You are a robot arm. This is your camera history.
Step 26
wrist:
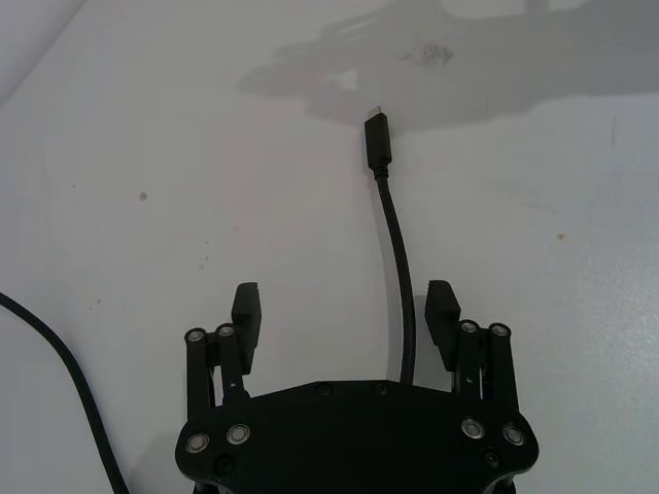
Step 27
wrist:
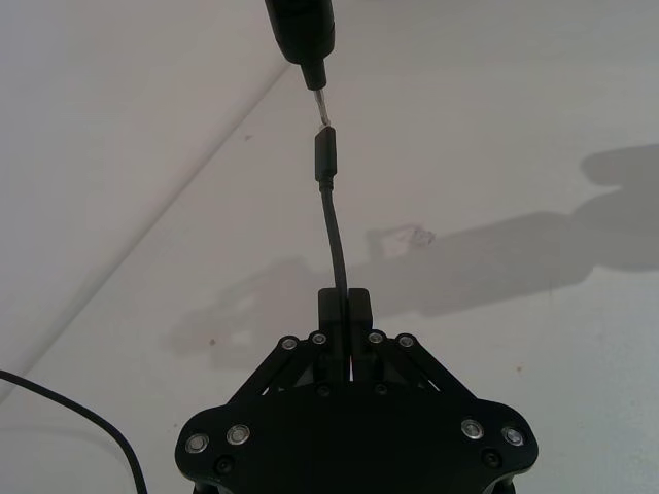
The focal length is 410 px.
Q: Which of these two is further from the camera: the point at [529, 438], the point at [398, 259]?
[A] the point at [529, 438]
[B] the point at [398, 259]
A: [B] the point at [398, 259]
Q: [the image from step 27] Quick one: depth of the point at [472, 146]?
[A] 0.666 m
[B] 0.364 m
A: [B] 0.364 m
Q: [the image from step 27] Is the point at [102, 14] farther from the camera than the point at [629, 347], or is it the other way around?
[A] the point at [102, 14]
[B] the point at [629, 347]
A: [A] the point at [102, 14]
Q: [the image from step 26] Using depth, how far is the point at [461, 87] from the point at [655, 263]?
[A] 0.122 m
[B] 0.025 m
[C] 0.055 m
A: [A] 0.122 m
